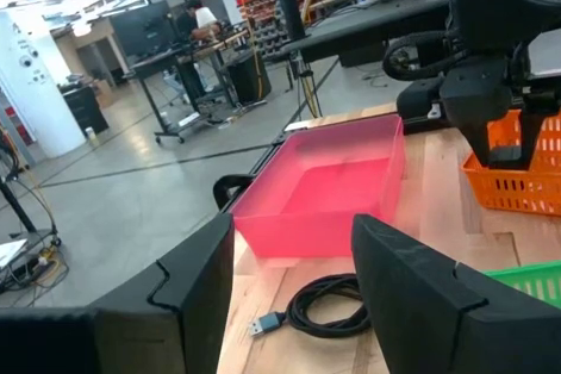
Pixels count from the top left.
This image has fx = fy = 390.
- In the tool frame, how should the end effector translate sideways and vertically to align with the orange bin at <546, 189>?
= right by 0.260m and down by 0.092m
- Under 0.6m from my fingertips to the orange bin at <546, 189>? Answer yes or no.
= yes
